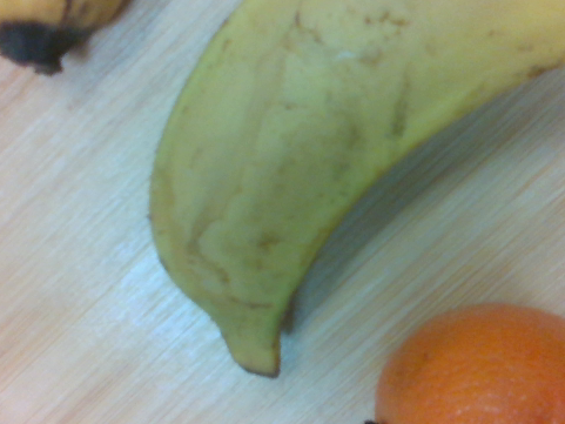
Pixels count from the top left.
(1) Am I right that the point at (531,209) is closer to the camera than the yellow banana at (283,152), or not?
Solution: no
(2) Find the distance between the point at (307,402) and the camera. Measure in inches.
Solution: 7 in
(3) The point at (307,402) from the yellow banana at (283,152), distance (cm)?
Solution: 8 cm
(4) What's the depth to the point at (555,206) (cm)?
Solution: 16 cm
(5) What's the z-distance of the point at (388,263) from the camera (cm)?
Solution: 17 cm
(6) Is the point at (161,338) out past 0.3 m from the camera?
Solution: no
